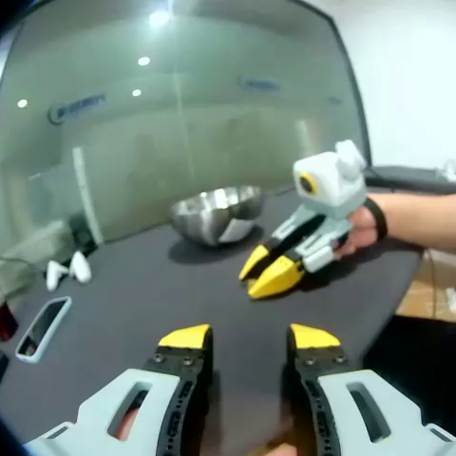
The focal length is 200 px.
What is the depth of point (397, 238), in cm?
28.1
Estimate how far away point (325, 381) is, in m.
0.05
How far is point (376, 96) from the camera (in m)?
1.06
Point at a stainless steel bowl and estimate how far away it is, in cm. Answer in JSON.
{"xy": [218, 218], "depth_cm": 31.0}
